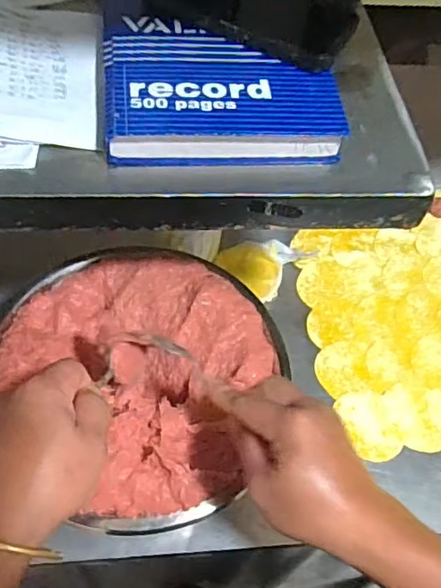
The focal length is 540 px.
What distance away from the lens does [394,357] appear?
68.4 centimetres

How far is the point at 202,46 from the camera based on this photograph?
441 millimetres

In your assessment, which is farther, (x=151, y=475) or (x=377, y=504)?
(x=151, y=475)

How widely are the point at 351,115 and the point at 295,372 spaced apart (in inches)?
12.44

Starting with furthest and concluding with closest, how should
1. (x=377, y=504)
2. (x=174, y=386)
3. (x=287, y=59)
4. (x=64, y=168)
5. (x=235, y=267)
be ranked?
(x=235, y=267)
(x=174, y=386)
(x=287, y=59)
(x=64, y=168)
(x=377, y=504)

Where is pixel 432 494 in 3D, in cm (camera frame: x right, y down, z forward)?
(23.4, 22.1, 59.3)

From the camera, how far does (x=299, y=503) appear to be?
1.120ft

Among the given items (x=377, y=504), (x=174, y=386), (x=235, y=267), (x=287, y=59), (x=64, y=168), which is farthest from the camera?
(x=235, y=267)

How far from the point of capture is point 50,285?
556mm

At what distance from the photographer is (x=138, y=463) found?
42.7cm

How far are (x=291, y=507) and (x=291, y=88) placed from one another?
0.995ft

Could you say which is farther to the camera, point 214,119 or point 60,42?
point 60,42

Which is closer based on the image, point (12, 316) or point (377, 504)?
point (377, 504)

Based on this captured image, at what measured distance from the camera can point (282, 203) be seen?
0.414m

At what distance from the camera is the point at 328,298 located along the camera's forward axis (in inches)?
28.60

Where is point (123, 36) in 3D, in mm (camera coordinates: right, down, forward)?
(-77, -202, 444)

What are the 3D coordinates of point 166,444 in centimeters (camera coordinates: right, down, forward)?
(-4.5, 12.4, 44.0)

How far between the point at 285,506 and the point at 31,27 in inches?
16.83

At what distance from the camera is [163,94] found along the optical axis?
406 millimetres

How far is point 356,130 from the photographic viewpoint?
1.483ft

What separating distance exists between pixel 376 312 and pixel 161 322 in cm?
32.4

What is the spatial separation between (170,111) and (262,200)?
92 millimetres

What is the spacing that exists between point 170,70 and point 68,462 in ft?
0.963
